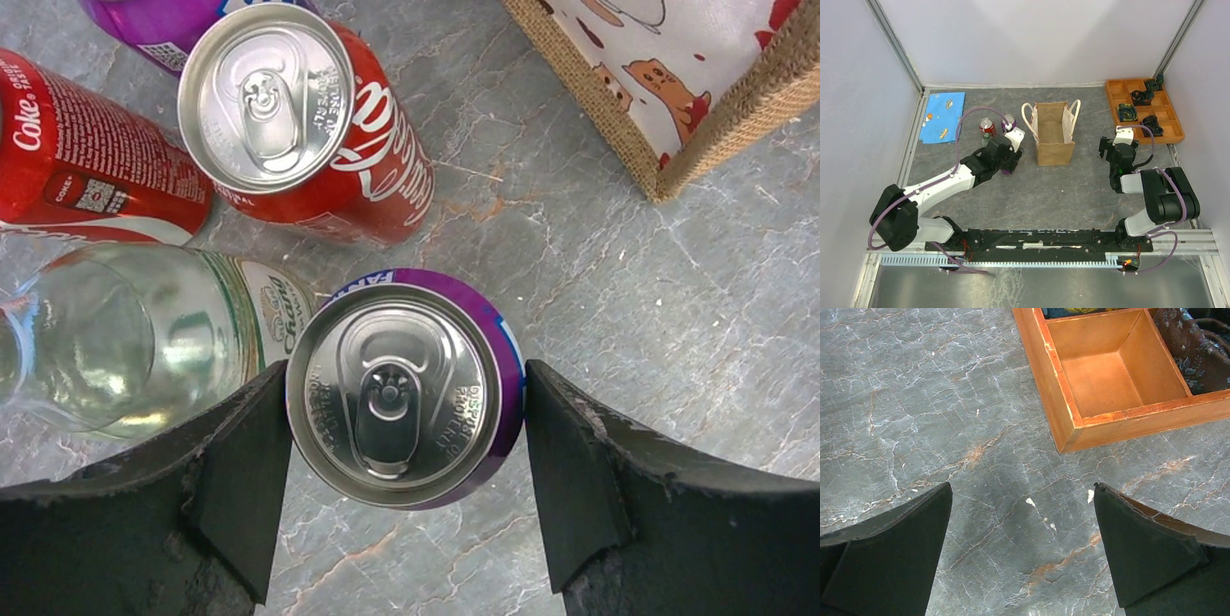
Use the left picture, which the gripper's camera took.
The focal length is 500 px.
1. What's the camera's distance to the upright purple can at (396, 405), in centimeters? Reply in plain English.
Along the camera's viewing axis, the upright purple can at (396, 405) is 12.4cm out.
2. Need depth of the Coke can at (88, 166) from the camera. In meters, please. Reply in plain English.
From the lens, the Coke can at (88, 166) is about 0.185m away.
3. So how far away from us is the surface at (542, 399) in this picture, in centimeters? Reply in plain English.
Looking through the camera, the surface at (542, 399) is about 12.2cm away.
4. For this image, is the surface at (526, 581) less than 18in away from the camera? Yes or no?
yes
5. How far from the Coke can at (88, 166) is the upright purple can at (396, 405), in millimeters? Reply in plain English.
The segment joining the upright purple can at (396, 405) and the Coke can at (88, 166) has a length of 153mm.
